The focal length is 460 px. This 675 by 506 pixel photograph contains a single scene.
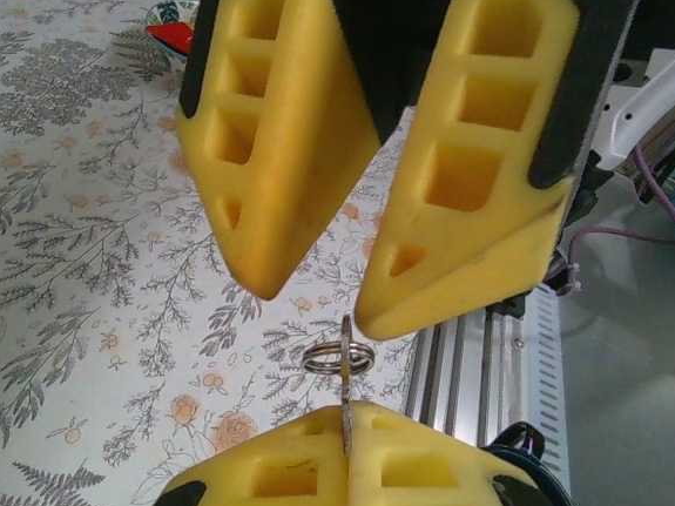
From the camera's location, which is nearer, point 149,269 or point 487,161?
point 487,161

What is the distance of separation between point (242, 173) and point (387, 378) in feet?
1.037

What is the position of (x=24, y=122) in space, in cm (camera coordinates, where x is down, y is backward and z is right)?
(-11.5, -40.1, -27.6)

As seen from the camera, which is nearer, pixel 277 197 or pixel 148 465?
pixel 277 197

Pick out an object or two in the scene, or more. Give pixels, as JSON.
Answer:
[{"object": "ring", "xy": [338, 358]}, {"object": "key", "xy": [346, 391]}]

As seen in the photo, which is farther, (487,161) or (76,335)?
(76,335)

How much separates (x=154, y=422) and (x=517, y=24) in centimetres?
30.5

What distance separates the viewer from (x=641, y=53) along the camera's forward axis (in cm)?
10.1

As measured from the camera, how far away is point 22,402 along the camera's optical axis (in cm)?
27.7

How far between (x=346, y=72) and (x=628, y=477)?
1.489 ft

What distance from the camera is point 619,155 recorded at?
1.238ft

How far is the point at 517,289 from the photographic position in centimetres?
8.1

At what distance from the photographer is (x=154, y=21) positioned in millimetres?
472

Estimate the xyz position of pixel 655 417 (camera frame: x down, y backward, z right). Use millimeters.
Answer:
(164, -446, 317)

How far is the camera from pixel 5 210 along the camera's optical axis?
1.139ft

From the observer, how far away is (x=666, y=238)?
656 millimetres

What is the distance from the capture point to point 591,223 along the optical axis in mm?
614

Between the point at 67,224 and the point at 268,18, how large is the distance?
33.2 cm
